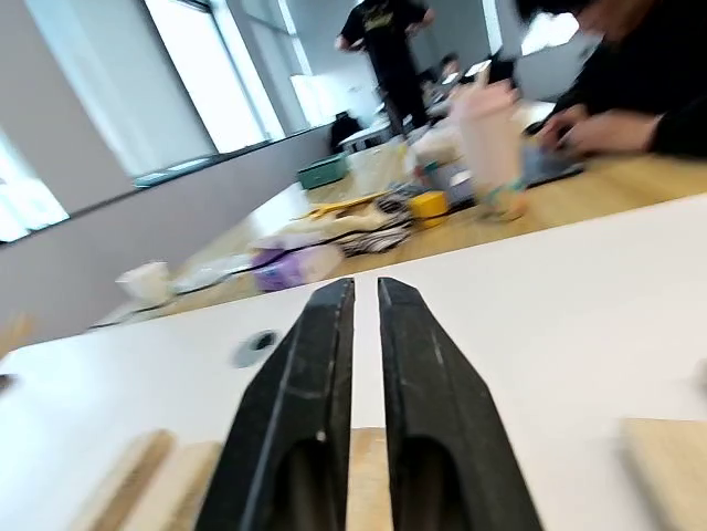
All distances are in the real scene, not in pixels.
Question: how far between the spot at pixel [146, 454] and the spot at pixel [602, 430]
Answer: 28.9 cm

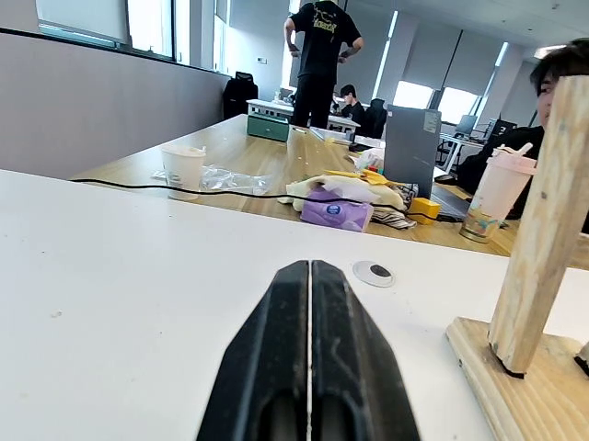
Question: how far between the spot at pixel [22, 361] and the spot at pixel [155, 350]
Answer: 8.2 cm

